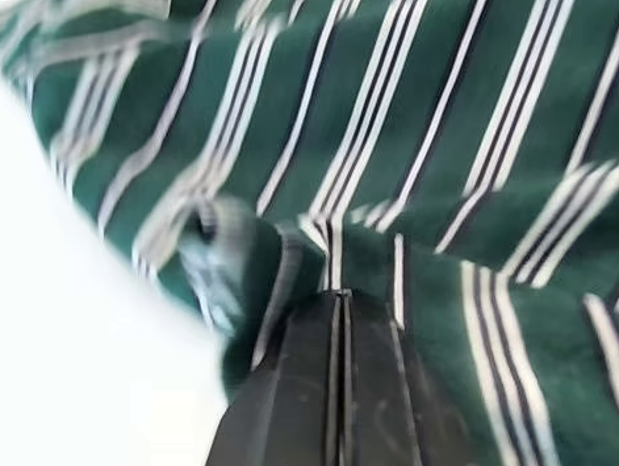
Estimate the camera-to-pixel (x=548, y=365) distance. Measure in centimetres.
Pixel (x=548, y=365) sits about 8.3 cm away.
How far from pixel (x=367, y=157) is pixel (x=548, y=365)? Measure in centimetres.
Straight line: 7.4 cm.
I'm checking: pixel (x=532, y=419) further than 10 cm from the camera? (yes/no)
no
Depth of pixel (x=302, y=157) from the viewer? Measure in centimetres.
Roughly 12.9 cm from the viewpoint.
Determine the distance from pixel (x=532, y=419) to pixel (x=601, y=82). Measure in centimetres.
Approximately 9.7 cm.
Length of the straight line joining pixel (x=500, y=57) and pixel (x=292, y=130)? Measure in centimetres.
~6.8 cm
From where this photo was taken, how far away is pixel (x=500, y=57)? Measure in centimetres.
The camera is 12.4 cm from pixel (x=500, y=57).
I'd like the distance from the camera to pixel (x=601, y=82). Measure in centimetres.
Roughly 11.4 cm.
